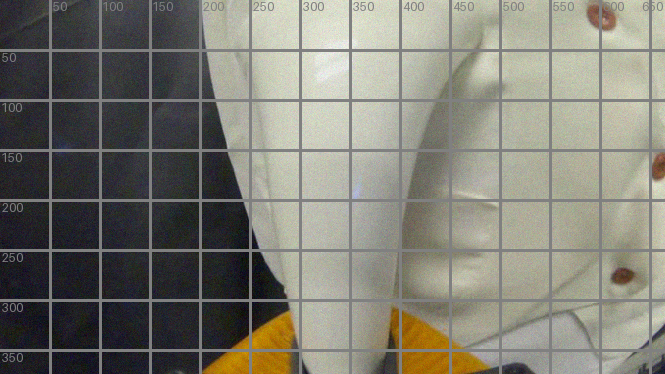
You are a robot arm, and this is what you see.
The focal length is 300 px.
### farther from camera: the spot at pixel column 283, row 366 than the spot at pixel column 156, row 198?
No.

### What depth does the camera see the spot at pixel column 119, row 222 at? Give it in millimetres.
307 millimetres.

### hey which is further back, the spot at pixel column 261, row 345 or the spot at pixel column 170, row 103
The spot at pixel column 170, row 103.

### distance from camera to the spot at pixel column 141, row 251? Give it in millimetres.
320 millimetres.

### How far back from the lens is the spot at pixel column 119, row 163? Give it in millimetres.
309 millimetres.

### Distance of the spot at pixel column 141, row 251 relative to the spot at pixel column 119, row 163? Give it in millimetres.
132 millimetres.

